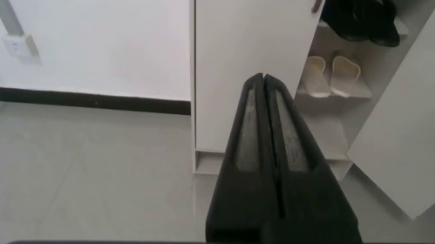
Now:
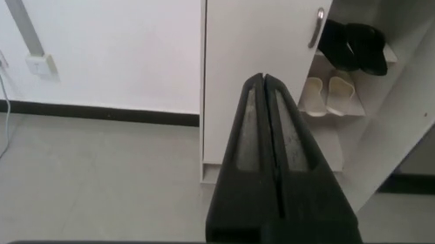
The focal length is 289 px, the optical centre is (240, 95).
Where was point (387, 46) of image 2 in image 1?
[398, 18]
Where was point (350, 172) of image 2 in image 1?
[354, 159]
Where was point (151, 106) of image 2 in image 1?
[141, 93]
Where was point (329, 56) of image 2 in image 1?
[333, 26]
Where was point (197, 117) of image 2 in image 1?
[188, 103]
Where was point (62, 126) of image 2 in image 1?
[45, 115]
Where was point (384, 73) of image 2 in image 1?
[396, 45]
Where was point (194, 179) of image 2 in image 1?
[187, 170]
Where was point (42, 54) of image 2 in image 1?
[21, 33]
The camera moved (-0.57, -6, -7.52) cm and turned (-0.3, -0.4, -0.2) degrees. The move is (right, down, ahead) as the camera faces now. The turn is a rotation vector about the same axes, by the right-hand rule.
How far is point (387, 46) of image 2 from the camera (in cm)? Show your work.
Match in image 1: (398, 18)
Lens distortion: small
Without the rotation = (398, 18) rotated by (0.3, 0.4, 0.2) degrees = (401, 17)
Parallax in y = 17 - 46 = -29 px
Pixels from centre = 17 - 95 = -78 px
Depth = (focal length × move down - pixels from centre × move ahead) / parallax = (289 × (-6) - (-78) × (-7.52)) / (-29) = (-1734 - 586.56) / (-29) = -2320.56 / (-29) = 80.0 cm
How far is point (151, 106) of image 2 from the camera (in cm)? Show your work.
Match in image 1: (141, 93)
Lens distortion: small
Without the rotation = (141, 93) rotated by (0.3, 0.4, 0.2) degrees = (143, 91)
Parallax in y = 91 - 106 = -15 px
Pixels from centre = 91 - 95 = -4 px
Depth = (focal length × move down - pixels from centre × move ahead) / parallax = (289 × (-6) - (-4) × (-7.52)) / (-15) = (-1734 - 30.08) / (-15) = -1764.08 / (-15) = 117.6 cm
